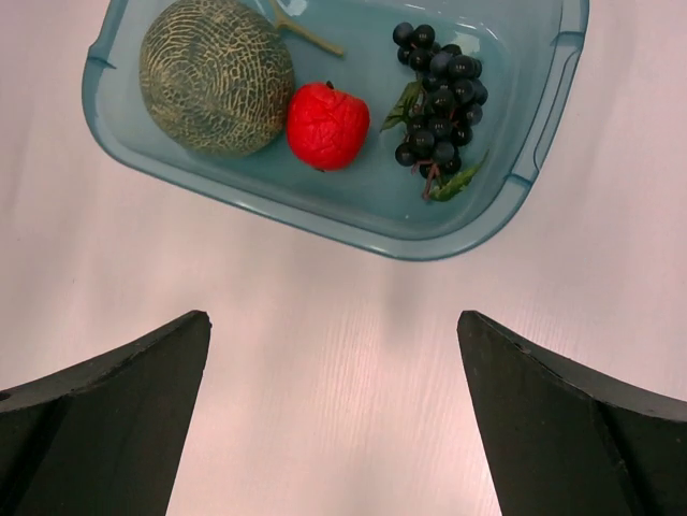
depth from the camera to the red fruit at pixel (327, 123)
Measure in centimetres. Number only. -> 31.4
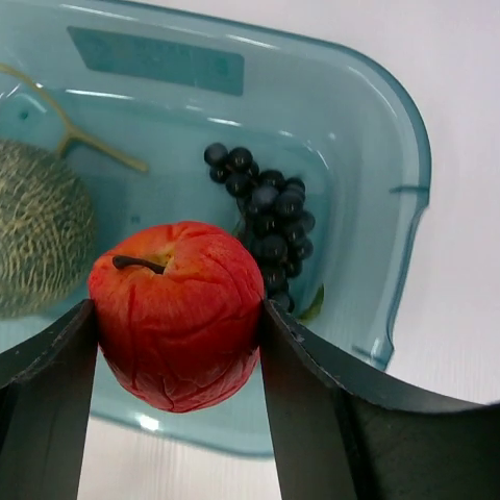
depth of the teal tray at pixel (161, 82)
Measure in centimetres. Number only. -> 31.0
